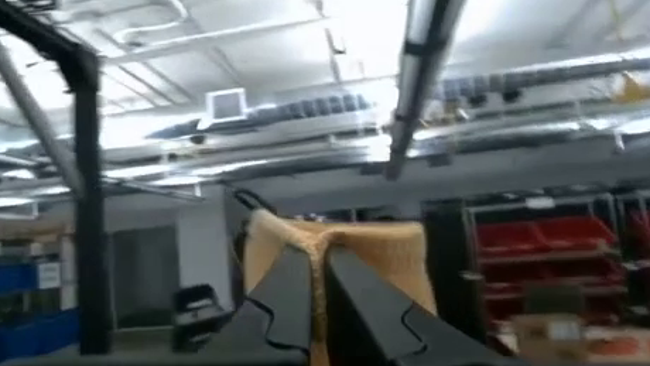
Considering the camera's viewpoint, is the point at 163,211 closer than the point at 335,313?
No

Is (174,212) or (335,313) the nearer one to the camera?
(335,313)

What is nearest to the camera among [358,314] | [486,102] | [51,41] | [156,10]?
[358,314]

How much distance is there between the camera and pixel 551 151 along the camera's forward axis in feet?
16.604

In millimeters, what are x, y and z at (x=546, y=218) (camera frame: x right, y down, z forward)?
(1832, 297, 4009)

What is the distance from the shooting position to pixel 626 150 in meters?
4.986

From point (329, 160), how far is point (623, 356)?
327.6 cm

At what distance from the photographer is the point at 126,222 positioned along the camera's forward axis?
16.266 feet

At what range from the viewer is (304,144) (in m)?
5.175

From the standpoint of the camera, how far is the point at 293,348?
60 mm

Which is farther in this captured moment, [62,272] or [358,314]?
[62,272]

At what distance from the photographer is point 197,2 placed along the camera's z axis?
123.97 inches

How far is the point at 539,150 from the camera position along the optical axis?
508.9cm

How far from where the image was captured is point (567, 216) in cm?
397.1

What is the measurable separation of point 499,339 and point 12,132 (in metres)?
4.389

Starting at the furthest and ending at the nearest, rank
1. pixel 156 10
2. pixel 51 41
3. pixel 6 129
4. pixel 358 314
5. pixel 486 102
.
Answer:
pixel 486 102, pixel 6 129, pixel 156 10, pixel 51 41, pixel 358 314

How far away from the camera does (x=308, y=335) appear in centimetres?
6.5

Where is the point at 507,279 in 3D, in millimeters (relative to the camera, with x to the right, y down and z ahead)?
(1435, 763, 3771)

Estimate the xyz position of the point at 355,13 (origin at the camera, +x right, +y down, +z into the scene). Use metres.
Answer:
(0.219, -1.276, 3.477)

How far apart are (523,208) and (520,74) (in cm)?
119.0

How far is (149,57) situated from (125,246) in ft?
7.659

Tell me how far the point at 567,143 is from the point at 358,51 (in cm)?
257.4

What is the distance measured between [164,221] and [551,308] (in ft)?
12.421
